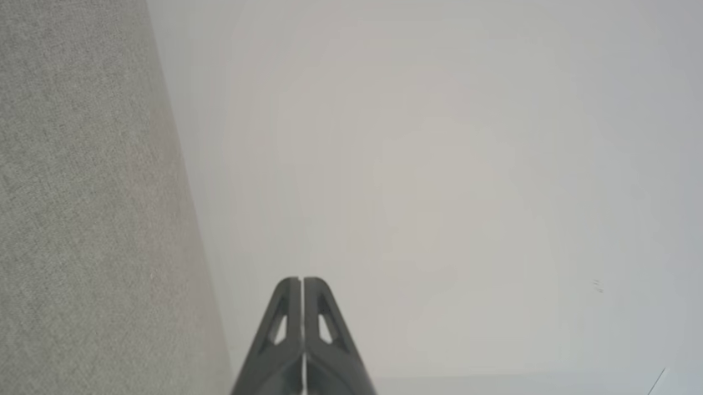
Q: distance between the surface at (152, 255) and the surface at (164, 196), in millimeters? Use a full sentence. The 3D distance between the surface at (152, 255) and the surface at (164, 196) comes to 54 mm.
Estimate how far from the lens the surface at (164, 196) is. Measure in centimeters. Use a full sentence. The surface at (164, 196) is at a depth of 31.9 cm.
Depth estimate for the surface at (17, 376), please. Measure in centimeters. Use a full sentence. The depth of the surface at (17, 376) is 15.7 cm.
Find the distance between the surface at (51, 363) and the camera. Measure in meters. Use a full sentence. The distance from the camera to the surface at (51, 363) is 0.177 m.
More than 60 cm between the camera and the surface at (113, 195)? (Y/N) N
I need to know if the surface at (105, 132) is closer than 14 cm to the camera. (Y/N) N
